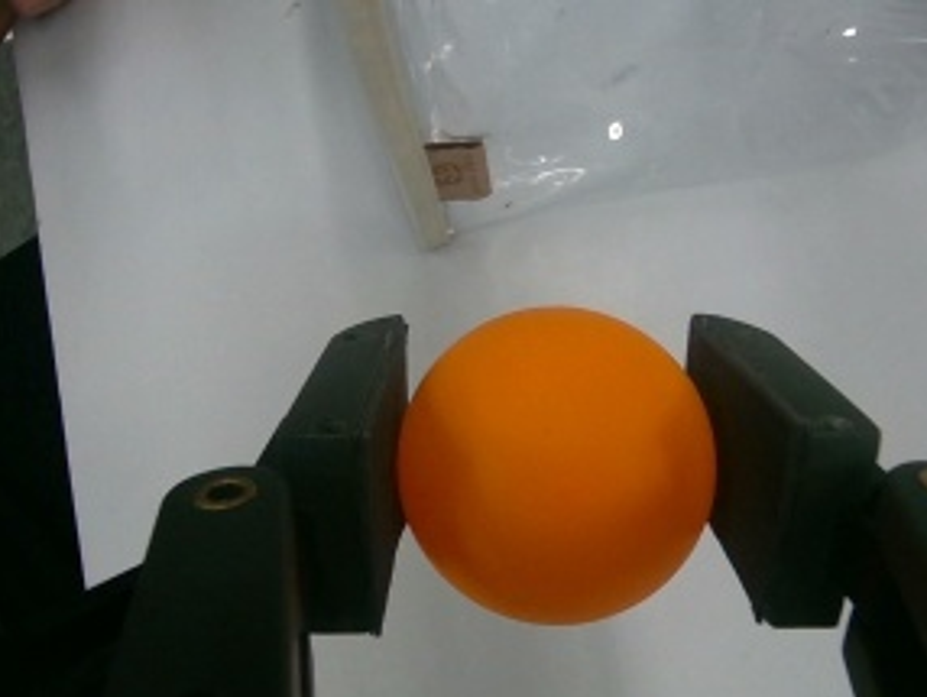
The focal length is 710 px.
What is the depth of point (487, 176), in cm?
22.0
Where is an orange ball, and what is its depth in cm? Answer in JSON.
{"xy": [552, 465], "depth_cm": 8.7}
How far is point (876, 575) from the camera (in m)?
0.073
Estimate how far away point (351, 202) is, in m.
0.275
